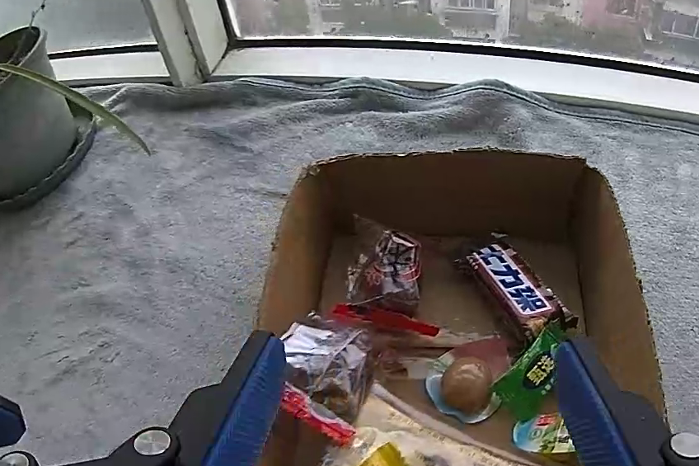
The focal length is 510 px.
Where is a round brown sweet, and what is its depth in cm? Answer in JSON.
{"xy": [464, 385], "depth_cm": 24.5}
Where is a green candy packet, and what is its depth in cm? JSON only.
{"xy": [528, 382], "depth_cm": 23.8}
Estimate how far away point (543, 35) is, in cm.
40.6
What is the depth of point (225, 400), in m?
0.087
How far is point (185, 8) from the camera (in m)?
0.393
